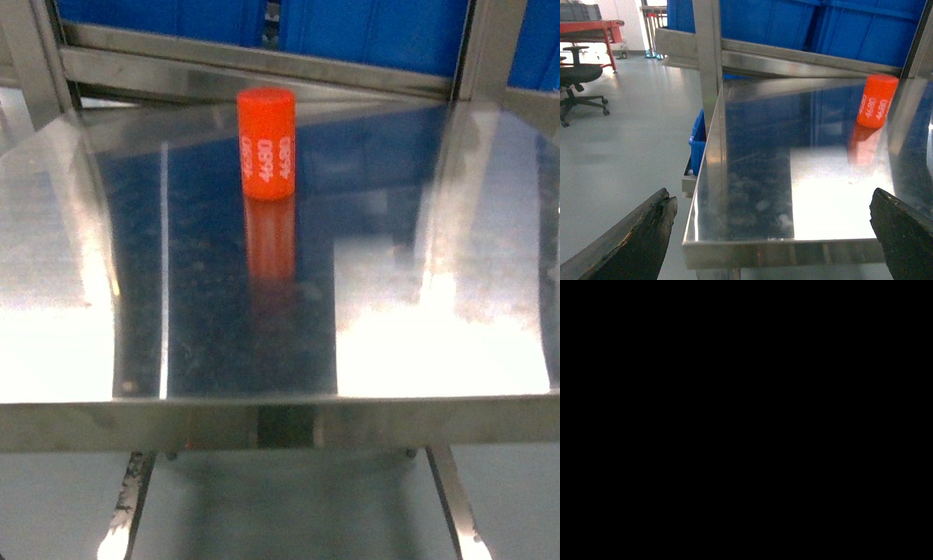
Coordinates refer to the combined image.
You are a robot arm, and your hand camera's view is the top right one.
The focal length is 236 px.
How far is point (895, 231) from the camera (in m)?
0.084
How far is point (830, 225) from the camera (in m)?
0.233
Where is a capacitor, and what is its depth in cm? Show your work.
Location: (877, 100)
Opposite edges: (862, 96), (889, 104)
Size in the image = sqrt((889 - 862)**2 + (104 - 96)**2) = 28 px
Actual size ~ 4.5 cm
Depth = focal length * actual size / size in the image = 236 * 4.5 / 28 = 37.9 cm
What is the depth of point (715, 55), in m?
0.656
